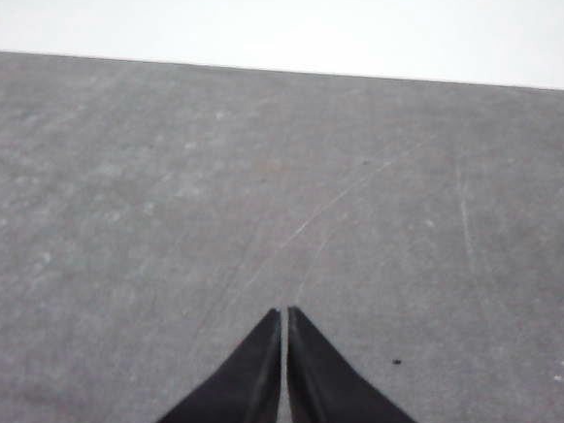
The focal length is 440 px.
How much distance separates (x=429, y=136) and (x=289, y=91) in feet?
0.680

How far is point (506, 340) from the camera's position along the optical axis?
274 millimetres

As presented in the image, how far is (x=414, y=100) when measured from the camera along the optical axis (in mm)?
615

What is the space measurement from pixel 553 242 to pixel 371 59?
41.8 centimetres

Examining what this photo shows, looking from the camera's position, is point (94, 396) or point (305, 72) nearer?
point (94, 396)

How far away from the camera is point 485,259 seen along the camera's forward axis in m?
0.337

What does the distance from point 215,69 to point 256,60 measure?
6.6 centimetres

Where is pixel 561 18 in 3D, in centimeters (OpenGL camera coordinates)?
(40.0, 27.6, -63.1)

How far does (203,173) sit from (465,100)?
0.409m

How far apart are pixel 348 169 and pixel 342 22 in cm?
31.5

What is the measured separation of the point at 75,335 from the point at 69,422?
56 mm

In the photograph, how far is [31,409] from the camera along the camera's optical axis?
22.1 centimetres

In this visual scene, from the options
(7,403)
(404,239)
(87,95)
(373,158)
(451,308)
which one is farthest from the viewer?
(87,95)

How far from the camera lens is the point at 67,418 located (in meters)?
0.218

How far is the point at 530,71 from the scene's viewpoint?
0.673 metres

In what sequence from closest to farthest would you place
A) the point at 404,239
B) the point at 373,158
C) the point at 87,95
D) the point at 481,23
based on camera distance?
the point at 404,239 → the point at 373,158 → the point at 87,95 → the point at 481,23

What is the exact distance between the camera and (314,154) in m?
0.466

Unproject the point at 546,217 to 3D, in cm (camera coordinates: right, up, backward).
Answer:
(23.3, -0.6, -39.0)

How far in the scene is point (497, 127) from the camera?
1.806ft

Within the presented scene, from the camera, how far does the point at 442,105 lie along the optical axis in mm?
606

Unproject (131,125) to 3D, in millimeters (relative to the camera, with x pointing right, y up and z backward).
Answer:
(-171, 97, -502)

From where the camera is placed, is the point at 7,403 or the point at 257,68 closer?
the point at 7,403

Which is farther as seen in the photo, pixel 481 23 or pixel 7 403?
pixel 481 23
